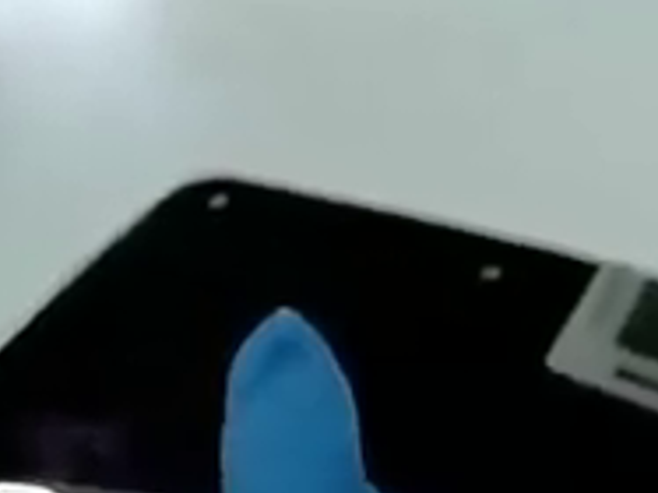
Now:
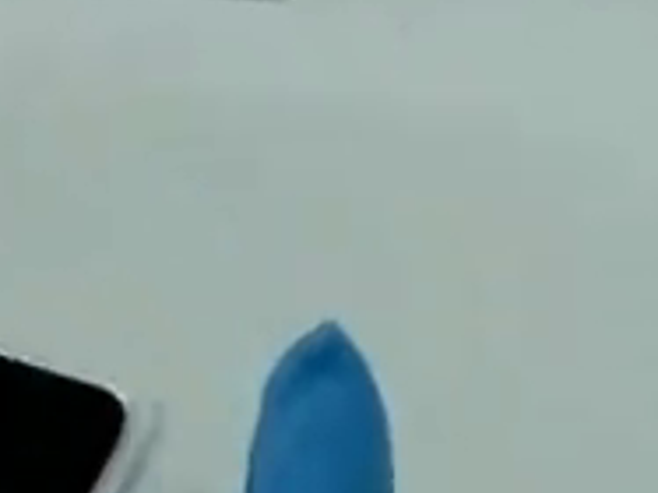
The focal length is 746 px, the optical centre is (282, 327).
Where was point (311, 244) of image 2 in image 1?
out of view
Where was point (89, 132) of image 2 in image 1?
[637, 86]
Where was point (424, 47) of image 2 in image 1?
out of view
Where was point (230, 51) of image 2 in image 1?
out of view
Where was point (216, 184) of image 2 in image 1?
out of view
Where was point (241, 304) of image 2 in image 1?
out of view
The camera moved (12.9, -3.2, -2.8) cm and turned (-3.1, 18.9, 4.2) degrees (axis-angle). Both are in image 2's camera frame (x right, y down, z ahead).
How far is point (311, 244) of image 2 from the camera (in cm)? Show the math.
Match in image 1: out of view, so can't triangulate
Depth by eye: about 26.2 cm
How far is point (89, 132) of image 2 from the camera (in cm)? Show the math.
Match in image 1: (637, 86)
Lens distortion: too large to triangulate
Depth by eye: about 31.9 cm
